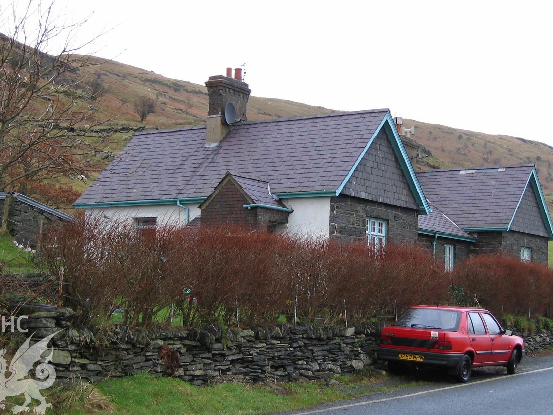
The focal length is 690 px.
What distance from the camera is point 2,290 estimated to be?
9730 mm

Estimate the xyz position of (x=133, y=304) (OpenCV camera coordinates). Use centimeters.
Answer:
(-230, 156, 1123)

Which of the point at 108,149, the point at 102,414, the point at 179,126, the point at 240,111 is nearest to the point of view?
the point at 102,414

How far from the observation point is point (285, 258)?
550 inches

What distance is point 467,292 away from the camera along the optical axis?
69.9 feet

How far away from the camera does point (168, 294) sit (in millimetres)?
11549

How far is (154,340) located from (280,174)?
12.3 m

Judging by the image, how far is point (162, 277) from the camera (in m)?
11.5

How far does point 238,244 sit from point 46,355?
14.4ft

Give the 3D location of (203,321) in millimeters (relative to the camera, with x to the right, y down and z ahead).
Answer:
(-1328, 2062, 12606)

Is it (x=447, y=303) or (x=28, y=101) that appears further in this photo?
(x=447, y=303)

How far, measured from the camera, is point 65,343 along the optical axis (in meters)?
9.83

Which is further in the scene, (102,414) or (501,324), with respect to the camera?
(501,324)

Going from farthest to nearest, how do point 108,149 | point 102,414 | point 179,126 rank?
point 179,126
point 108,149
point 102,414

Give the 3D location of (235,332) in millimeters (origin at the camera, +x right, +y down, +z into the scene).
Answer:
(-744, 2287, 12671)

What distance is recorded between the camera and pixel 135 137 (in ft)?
97.2

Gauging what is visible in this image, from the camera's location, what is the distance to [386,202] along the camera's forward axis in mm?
23862

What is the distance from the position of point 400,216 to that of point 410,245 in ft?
14.1

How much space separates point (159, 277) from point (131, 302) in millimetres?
605

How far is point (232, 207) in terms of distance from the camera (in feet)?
67.3

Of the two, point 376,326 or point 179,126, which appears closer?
point 376,326

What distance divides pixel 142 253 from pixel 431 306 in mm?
8455

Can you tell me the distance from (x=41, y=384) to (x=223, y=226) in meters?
5.78
